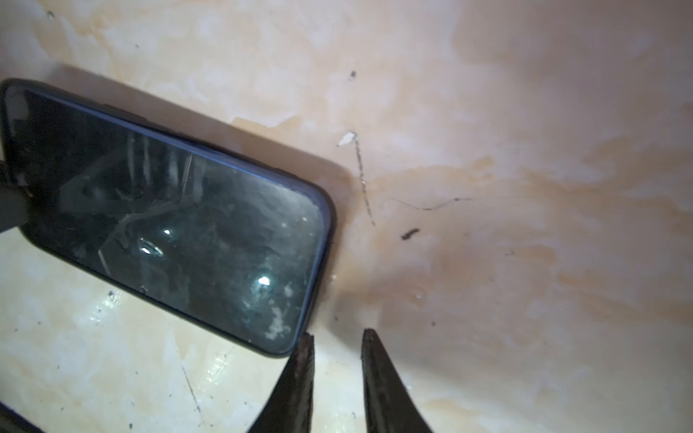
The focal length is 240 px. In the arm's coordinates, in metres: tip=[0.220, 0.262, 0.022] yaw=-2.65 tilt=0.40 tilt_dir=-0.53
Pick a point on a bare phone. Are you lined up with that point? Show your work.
Bare phone: pixel (198, 227)
Spot straight below the gripper: (338, 326)
Offset right in the picture ≈ -0.053 m
Offset up in the picture ≈ 0.042 m
Picture right, in the arm's axes = (cos(yaw), sin(yaw)) = (cos(-2.65), sin(-2.65)) = (-0.882, -0.472)
Picture up, in the arm's axes = (-sin(yaw), cos(yaw)) = (0.472, -0.882)
Move = offset right · picture right + offset up · picture up = -0.053 · (-0.882, -0.472) + 0.042 · (0.472, -0.882) = (0.067, -0.012) m
Goal = tip + move = (0.220, 0.262) + (0.067, -0.012) = (0.287, 0.250) m
Distance to move = √(0.067² + (-0.012)²) = 0.068 m
Lined up (within 0.02 m)? 0.068 ≥ 0.02, so no
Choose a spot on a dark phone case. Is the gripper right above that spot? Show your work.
Dark phone case: pixel (114, 114)
Spot straight below the gripper: (338, 326)
Offset right in the picture ≈ -0.086 m
Offset up in the picture ≈ 0.083 m
Picture right, in the arm's axes = (cos(yaw), sin(yaw)) = (cos(-2.65), sin(-2.65)) = (-0.882, -0.472)
Picture up, in the arm's axes = (-sin(yaw), cos(yaw)) = (0.472, -0.882)
Move = offset right · picture right + offset up · picture up = -0.086 · (-0.882, -0.472) + 0.083 · (0.472, -0.882) = (0.115, -0.033) m
Goal = tip + move = (0.220, 0.262) + (0.115, -0.033) = (0.335, 0.229) m
Distance to move = √(0.115² + (-0.033)²) = 0.120 m
Lined up (within 0.02 m)? 0.120 ≥ 0.02, so no
